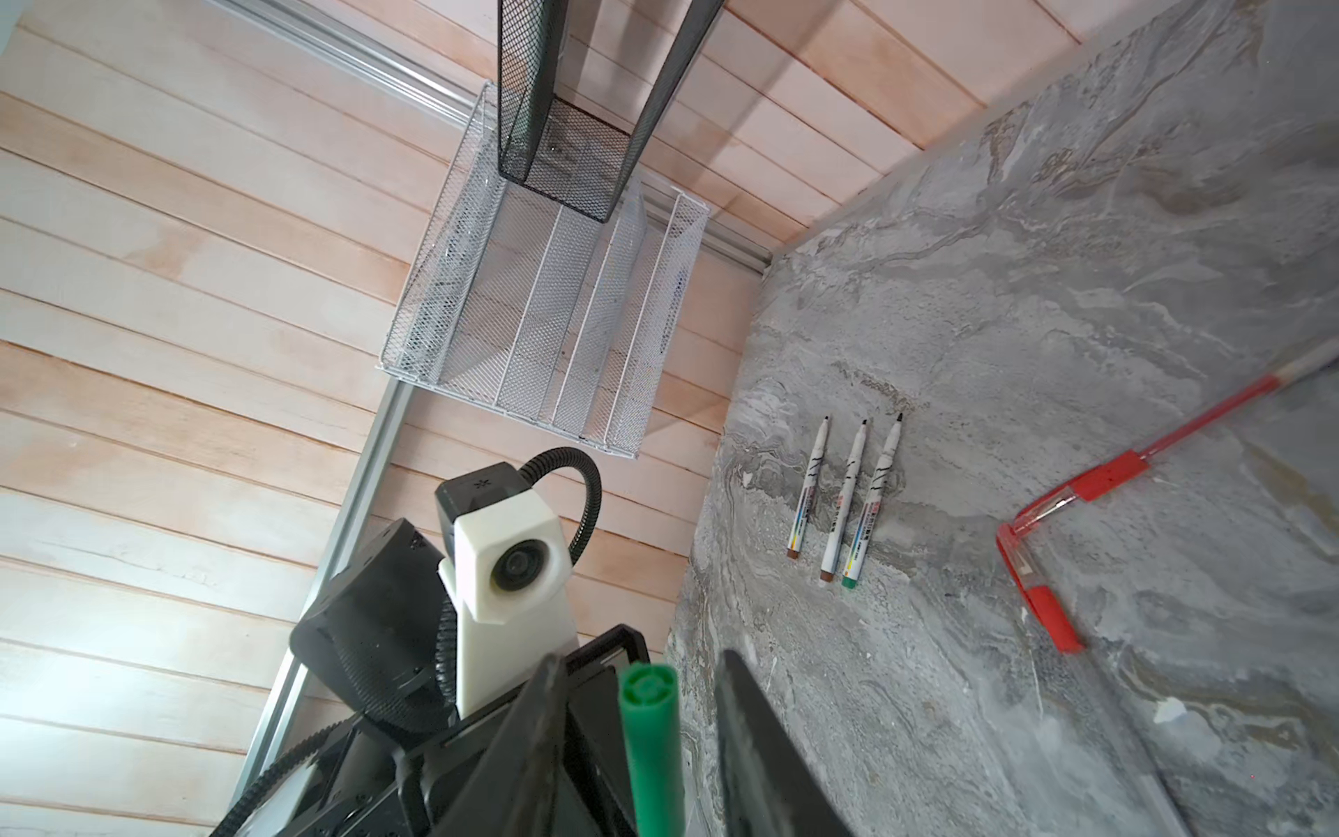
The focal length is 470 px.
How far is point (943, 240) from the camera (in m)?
0.392
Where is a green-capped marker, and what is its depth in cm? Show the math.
Location: (648, 684)
Endpoints: (625, 751), (680, 748)
Apparent size = √((680 - 625)² + (751 - 748)²) = 55 px
True size ≈ 1.0 cm
Depth = focal length × true size / apparent size = 470 × 1.0 / 55 = 8.5 cm
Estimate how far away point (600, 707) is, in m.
0.165
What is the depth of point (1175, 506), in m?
0.213
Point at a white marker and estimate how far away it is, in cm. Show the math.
Location: (858, 448)
Endpoints: (824, 580), (863, 420)
Apparent size = √((863 - 824)² + (580 - 420)²) = 165 px
True size ≈ 13.2 cm
Depth = focal length × true size / apparent size = 470 × 13.2 / 165 = 37.6 cm
